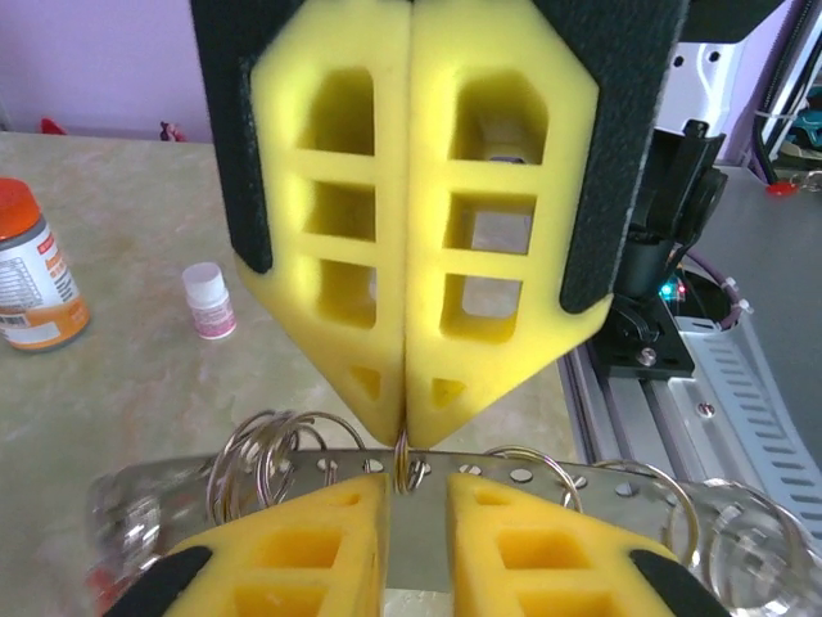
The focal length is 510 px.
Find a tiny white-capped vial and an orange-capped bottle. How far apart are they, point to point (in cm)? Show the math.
Tiny white-capped vial: pixel (207, 292), depth ≈ 34.6 cm
Orange-capped bottle: pixel (44, 311), depth ≈ 33.5 cm
Difference across the image ≈ 10.7 cm
Depth difference = 34.6 - 33.5 = 1.1 cm
Straight-line distance = √(difference across the image² + depth difference²) = √(10.7² + 1.1²) = 10.8 cm
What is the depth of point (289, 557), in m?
0.072
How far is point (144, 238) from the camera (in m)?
0.472
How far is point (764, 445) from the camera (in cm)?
31.3
